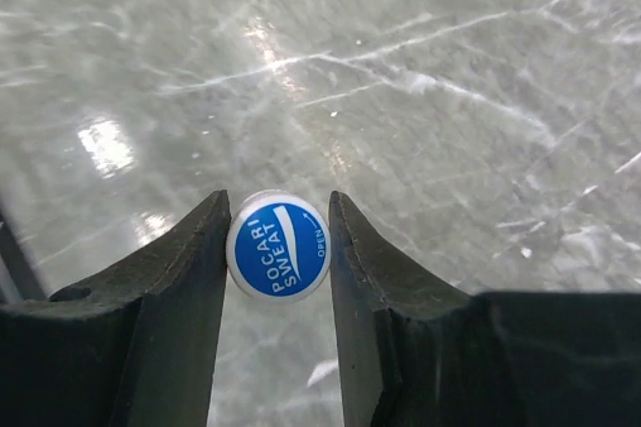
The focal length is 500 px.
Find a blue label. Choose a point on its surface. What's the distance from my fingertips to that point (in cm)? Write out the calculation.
Where the fingertips would meet: at (277, 205), depth ≈ 14.9 cm
Blue label: at (279, 246), depth ≈ 13.3 cm
Ahead = object depth - fingertip depth = 13.3 - 14.9 = -1.6 cm
Right of the fingertips ≈ 0.1 cm
Down from the fingertips ≈ 0.9 cm
Straight-line distance = √(ahead² + right² + down²) = √((-1.6)² + 0.1² + 0.9²) = 1.8 cm
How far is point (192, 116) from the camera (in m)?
0.31
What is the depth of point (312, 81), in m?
0.32
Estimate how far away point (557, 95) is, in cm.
31.3
